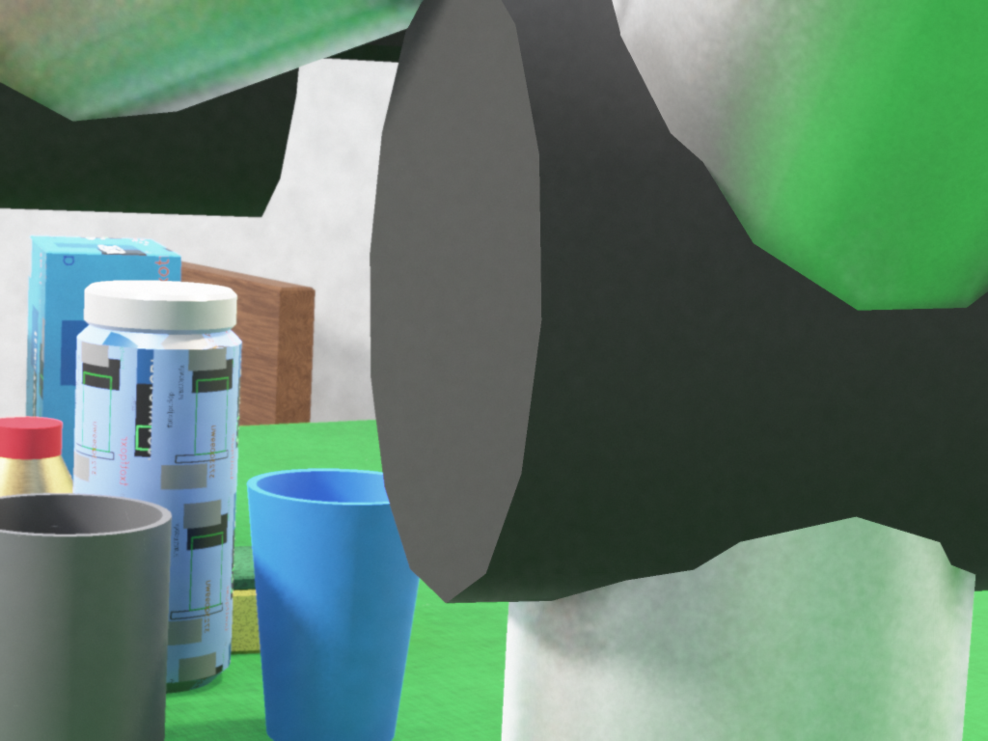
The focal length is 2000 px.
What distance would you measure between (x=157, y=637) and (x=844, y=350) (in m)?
0.447

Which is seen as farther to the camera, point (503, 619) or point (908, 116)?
point (503, 619)

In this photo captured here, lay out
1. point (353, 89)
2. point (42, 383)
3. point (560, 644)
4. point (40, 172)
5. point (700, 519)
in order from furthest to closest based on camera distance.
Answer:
point (353, 89), point (42, 383), point (40, 172), point (560, 644), point (700, 519)

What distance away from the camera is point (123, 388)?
743mm

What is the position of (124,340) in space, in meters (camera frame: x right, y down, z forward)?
(-0.137, -0.011, 0.743)

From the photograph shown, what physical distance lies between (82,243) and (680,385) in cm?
70.4

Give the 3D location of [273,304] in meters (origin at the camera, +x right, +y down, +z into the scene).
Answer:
(-0.312, -0.093, 2.826)

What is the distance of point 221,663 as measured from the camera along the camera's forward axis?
2.546 ft

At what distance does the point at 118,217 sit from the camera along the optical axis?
3408mm

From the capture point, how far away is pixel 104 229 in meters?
3.405

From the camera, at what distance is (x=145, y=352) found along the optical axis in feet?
2.428

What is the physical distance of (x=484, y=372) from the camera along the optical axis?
0.291 m

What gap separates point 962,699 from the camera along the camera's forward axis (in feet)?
1.059

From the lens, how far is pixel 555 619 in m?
0.314

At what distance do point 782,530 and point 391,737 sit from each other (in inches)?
17.56

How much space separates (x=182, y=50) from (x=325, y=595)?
36.0cm

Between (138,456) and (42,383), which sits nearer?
(138,456)
